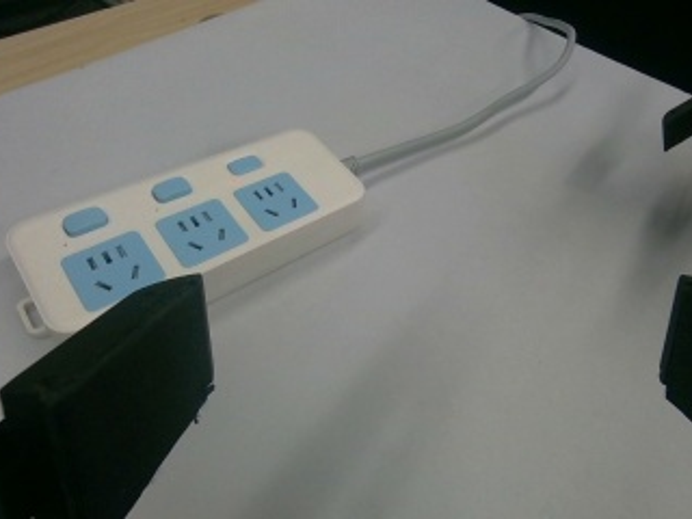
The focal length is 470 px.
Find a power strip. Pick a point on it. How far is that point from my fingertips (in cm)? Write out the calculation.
Where the fingertips would meet: at (431, 290), depth: about 11.4 cm
Power strip: at (228, 217), depth: about 23.9 cm
Ahead = object depth - fingertip depth = 23.9 - 11.4 = 12.5 cm
Right of the fingertips: about -9.3 cm
Down from the fingertips: about -2.9 cm
Total distance = sqrt(ahead^2 + right^2 + down^2) = sqrt(12.5^2 + (-9.3)^2 + (-2.9)^2) = 15.8 cm
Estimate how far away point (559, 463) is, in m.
0.224
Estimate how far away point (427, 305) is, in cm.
26.5
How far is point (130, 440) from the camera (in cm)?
6.5
